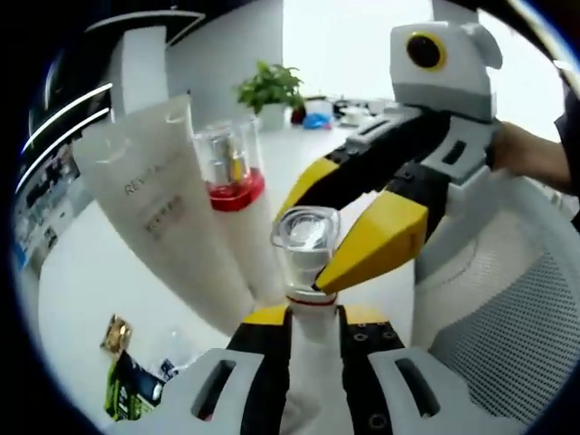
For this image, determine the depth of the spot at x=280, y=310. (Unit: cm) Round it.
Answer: 10
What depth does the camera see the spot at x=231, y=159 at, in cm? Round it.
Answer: 10
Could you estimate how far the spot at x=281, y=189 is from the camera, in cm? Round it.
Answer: 36
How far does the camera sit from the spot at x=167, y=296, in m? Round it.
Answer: 0.18
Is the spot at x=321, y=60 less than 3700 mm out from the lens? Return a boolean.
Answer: True
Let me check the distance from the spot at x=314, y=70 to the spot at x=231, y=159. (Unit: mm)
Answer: 2234
